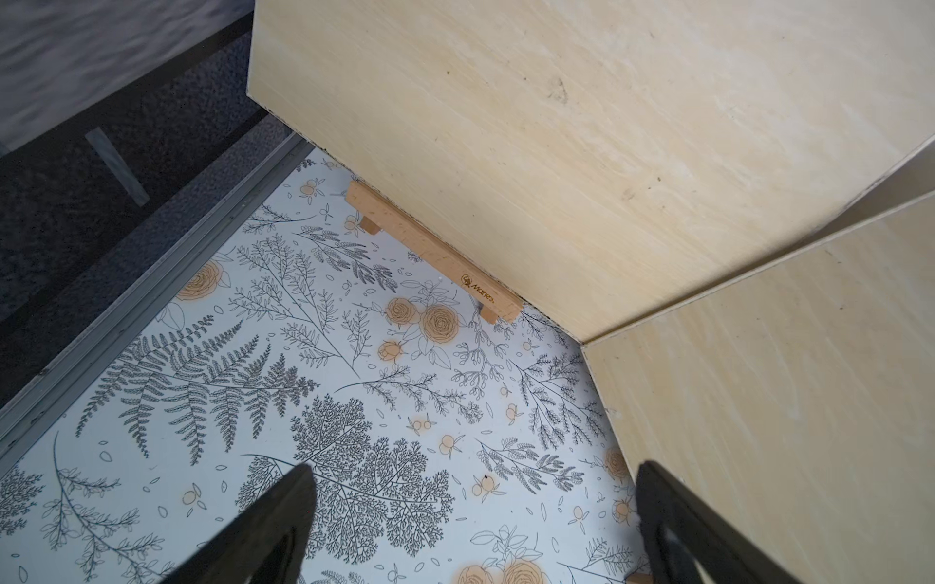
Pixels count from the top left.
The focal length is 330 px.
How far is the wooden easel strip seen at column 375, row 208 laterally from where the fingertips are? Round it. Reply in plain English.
0.09 meters left, approximately.
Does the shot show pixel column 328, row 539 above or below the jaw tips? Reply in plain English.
Pixel column 328, row 539 appears below the jaw tips in the shot.
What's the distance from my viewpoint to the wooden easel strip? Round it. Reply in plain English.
0.30 meters or so.
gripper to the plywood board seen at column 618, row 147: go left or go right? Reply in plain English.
The plywood board seen at column 618, row 147? right.
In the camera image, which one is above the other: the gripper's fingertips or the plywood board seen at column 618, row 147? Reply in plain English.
The plywood board seen at column 618, row 147 appears above the gripper's fingertips in the camera image.
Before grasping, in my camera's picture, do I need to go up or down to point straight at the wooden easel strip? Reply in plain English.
In the picture, up.
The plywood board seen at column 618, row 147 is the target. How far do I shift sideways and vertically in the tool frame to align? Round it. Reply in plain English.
It's 0.11 meters right and 0.07 meters up.
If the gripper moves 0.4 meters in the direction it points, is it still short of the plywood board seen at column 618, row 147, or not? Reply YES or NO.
NO.
